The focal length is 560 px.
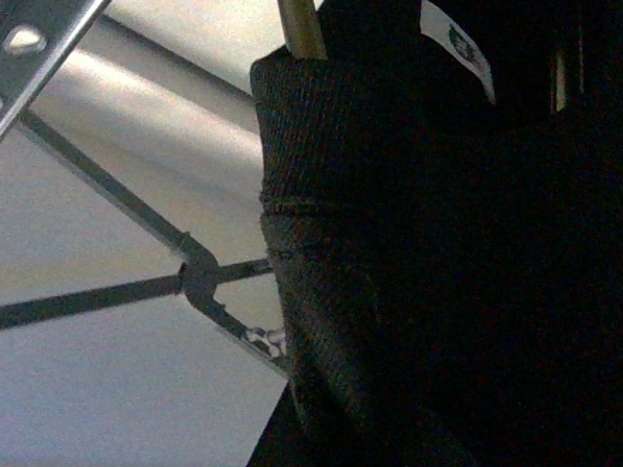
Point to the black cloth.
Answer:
(502,284)

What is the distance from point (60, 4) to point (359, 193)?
0.204 metres

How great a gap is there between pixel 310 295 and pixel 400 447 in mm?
21

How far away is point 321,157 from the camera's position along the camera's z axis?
7.3cm

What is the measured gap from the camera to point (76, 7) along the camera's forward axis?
0.225m

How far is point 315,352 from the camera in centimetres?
7.2

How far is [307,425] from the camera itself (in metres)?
0.068

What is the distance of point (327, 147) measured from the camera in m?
0.073

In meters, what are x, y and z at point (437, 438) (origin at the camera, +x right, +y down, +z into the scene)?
(0.015, 0.024, 0.069)

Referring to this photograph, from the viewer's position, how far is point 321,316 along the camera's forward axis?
0.071 meters

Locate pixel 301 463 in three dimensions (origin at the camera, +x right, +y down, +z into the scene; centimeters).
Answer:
(-0.1, 2.6, 6.5)

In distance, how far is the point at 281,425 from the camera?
6.8 cm

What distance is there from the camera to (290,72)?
74mm
